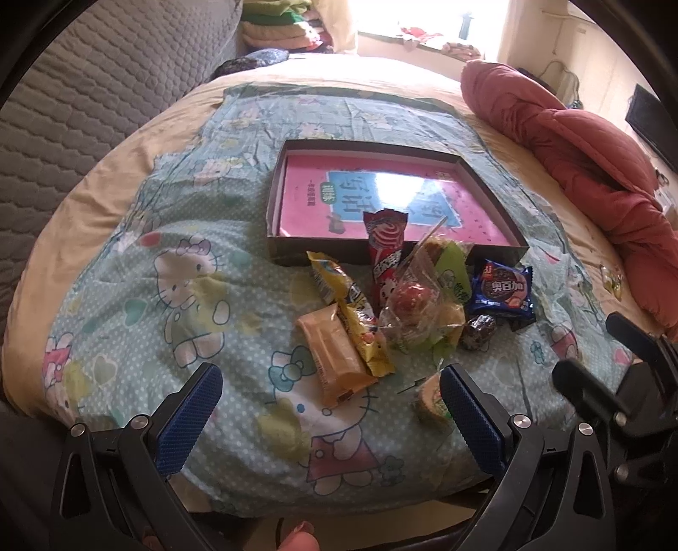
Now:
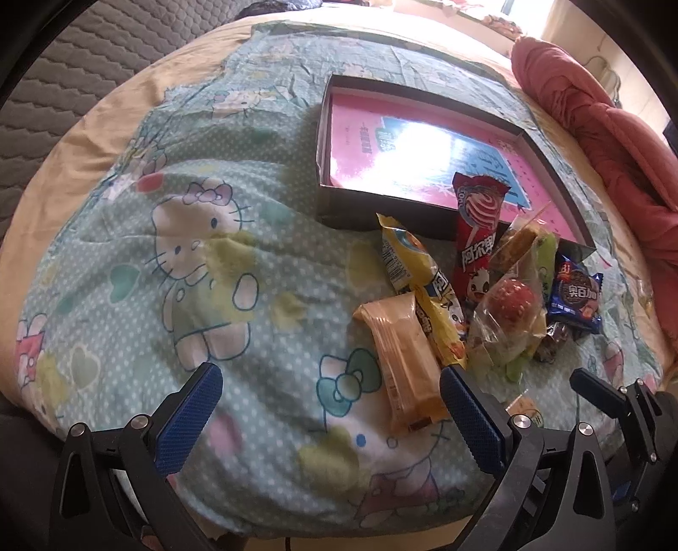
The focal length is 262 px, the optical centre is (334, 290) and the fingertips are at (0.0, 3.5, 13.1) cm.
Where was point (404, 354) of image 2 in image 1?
[326, 343]
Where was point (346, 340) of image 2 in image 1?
[290, 340]
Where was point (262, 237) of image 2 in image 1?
[231, 275]
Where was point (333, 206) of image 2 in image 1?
[279, 250]
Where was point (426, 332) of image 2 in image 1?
[346, 329]
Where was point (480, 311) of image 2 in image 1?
[385, 309]
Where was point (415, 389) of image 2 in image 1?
[335, 367]
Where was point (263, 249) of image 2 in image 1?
[232, 283]
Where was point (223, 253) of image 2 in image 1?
[205, 287]
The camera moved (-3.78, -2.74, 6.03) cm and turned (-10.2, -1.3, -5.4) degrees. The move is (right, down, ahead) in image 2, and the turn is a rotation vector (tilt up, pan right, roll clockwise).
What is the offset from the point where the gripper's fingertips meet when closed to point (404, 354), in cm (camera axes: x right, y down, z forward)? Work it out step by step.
In image 1: (326, 343)
Lens distortion: small
With the camera's turn undone = (326, 343) rotated by (10.2, 1.3, 5.4) degrees = (329, 295)
Shift in x = 329 - 404 = -75 px
Pixels from centre = 329 - 334 = -5 px
Depth = (focal length * move right - pixels from centre * move ahead) / shift = (262 * (-3.78) - (-5) * 6.03) / (-75) = (-990.36 - (-30.15)) / (-75) = -960.21 / (-75) = 12.8 cm
Right of the camera ~ 3.6 cm
Down from the camera ~ 3.3 cm
From the fingertips = (right, down, depth) - fingertips = (3.6, 3.3, 12.8) - (0.0, 3.5, 13.1) = (3.6, -0.2, -0.3) cm
Would the fingertips close on that exact spot? maybe
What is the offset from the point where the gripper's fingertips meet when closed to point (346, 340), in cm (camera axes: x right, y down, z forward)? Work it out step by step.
In image 1: (290, 340)
Lens distortion: small
With the camera's turn undone = (290, 340) rotated by (10.2, 1.3, 5.4) degrees = (295, 289)
Shift in x = 295 - 346 = -51 px
Pixels from centre = 295 - 334 = -39 px
Depth = (focal length * move right - pixels from centre * move ahead) / shift = (262 * (-3.78) - (-39) * 6.03) / (-51) = (-990.36 - (-235.17)) / (-51) = -755.19 / (-51) = 14.8 cm
Right of the camera = (x - centre x) * depth / focal length = (346 - 334) * 14.8 / 262 = 0.7 cm
Down from the camera = (y - centre y) * depth / focal length = (340 - 290) * 14.8 / 262 = 2.8 cm
From the fingertips = (right, down, depth) - fingertips = (0.7, 2.8, 14.8) - (0.0, 3.5, 13.1) = (0.7, -0.7, 1.7) cm
Would the fingertips close on that exact spot? no
